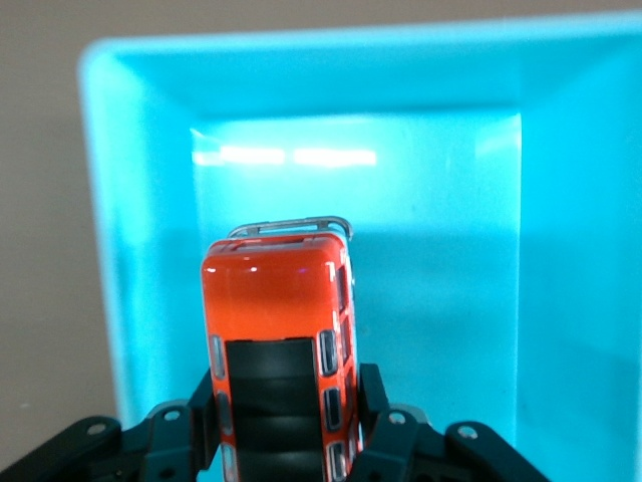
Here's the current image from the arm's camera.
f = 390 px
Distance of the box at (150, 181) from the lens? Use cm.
20.9 cm
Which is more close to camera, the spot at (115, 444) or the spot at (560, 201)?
the spot at (115, 444)
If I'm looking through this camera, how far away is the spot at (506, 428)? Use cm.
28.4 cm
